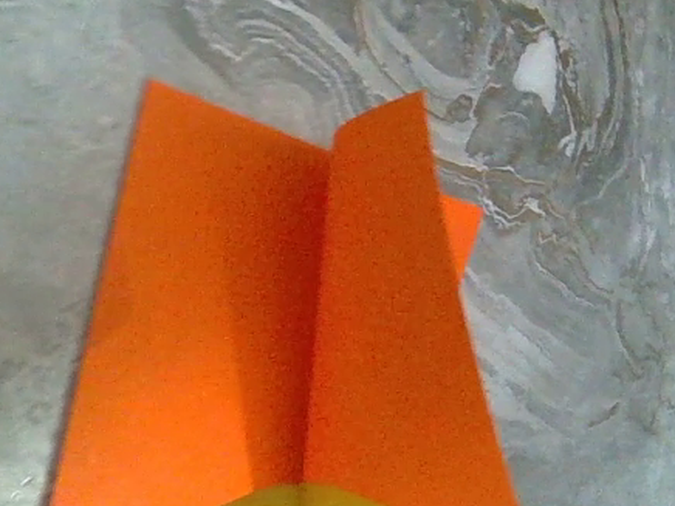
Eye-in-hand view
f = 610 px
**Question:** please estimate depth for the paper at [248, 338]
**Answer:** Roughly 11.8 cm

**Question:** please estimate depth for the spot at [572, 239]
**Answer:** Roughly 20.2 cm

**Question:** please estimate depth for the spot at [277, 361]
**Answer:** Roughly 12.3 cm

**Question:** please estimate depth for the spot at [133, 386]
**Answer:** Roughly 10.4 cm

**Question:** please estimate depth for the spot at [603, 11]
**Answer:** Roughly 18.6 cm

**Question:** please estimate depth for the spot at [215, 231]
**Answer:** Roughly 11.1 cm

